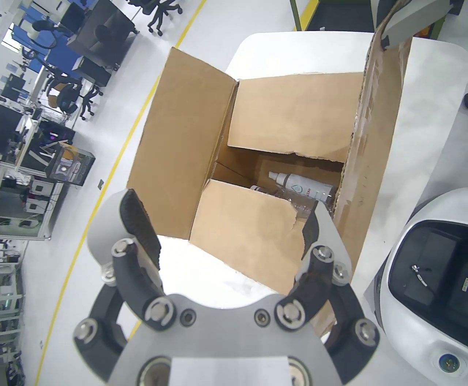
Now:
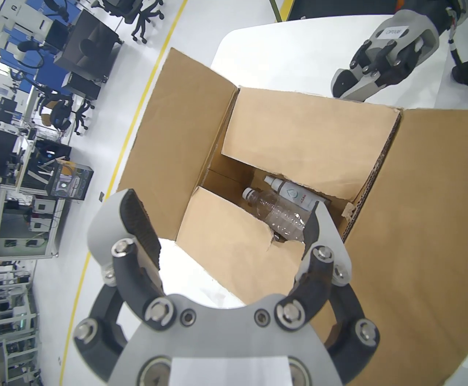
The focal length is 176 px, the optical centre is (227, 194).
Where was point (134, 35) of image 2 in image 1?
[150, 26]
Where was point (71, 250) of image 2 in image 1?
[64, 235]
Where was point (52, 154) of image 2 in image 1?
[55, 136]
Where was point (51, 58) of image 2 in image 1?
[64, 40]
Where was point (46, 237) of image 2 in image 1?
[41, 219]
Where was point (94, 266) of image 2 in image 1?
[86, 253]
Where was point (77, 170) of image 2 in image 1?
[79, 155]
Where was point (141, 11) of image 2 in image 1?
[160, 3]
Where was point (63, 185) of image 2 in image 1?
[63, 168]
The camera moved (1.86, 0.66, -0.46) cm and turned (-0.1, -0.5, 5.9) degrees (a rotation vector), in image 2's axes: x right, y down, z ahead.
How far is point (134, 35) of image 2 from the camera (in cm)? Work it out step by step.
In image 1: (150, 26)
Lens distortion: too large to triangulate
Depth by eye ≈ 230.1 cm
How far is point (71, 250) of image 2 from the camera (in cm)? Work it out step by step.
In image 1: (64, 235)
Lens distortion: too large to triangulate
Depth by eye ≈ 237.5 cm
